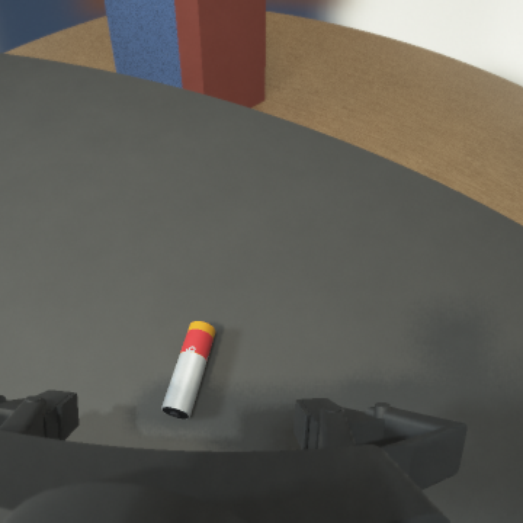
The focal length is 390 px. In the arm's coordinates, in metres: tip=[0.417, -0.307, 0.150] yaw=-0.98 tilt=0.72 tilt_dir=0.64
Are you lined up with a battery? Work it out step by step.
Battery: pixel (189, 371)
Spot straight below the gripper: (198, 461)
Error right in the image ~ -0.005 m
Error up in the image ~ 0.042 m
Image right, in the arm's axes = (cos(yaw), sin(yaw)) = (cos(-0.98), sin(-0.98)) = (0.557, -0.830)
Image up, in the arm's axes = (-sin(yaw), cos(yaw)) = (0.830, 0.557)
Move = error right * image right + error up * image up = -0.005 * (0.557, -0.830) + 0.042 * (0.830, 0.557) = (0.032, 0.028) m
Goal = tip + move = (0.417, -0.307) + (0.032, 0.028) = (0.449, -0.279) m
Length of the move = sqrt(0.032**2 + 0.028**2) = 0.043 m
Lined up (within 0.02 m)? 0.043 >= 0.02, so no
